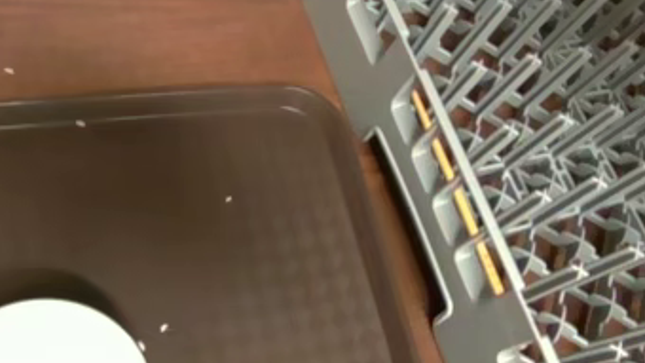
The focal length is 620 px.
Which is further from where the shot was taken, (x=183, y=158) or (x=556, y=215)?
(x=556, y=215)

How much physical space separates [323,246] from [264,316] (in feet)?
0.228

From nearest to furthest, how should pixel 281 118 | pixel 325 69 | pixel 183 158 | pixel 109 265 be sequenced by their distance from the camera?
pixel 109 265 < pixel 183 158 < pixel 281 118 < pixel 325 69

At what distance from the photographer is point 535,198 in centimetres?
43.7

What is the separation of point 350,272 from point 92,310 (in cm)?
18.3

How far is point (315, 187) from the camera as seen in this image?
18.62 inches

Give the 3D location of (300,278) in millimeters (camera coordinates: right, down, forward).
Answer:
(-16, 69, 437)

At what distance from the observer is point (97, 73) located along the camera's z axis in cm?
45.9

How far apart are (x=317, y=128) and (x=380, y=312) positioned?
0.503ft

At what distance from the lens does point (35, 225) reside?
0.396 meters

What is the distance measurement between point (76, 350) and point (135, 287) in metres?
0.057

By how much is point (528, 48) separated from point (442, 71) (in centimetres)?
10.8

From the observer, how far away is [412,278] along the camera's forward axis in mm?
467

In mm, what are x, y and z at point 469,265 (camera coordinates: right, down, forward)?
(96, 55, 411)

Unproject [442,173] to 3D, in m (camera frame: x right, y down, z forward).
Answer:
(0.082, -0.005, 0.427)

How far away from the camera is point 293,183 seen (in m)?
0.468

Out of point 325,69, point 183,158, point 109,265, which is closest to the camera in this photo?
point 109,265

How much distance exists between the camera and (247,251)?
1.422 ft

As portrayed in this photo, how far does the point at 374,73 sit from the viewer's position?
469 millimetres

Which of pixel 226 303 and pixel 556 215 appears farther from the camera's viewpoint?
pixel 556 215

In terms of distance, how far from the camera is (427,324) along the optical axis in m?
0.455

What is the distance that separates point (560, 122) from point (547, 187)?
68 millimetres

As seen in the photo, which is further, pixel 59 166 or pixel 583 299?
pixel 583 299
